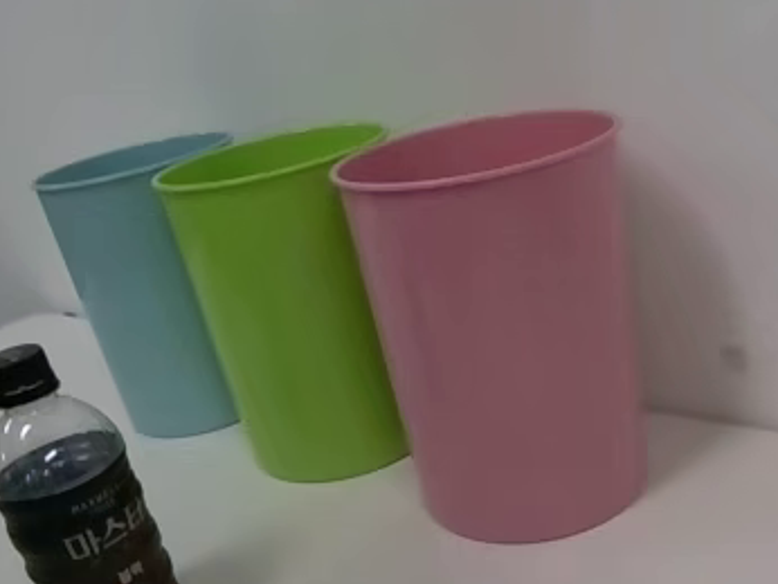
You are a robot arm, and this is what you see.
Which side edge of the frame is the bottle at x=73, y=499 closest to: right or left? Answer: Left.
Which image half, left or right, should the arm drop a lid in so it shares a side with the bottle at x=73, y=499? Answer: Left.
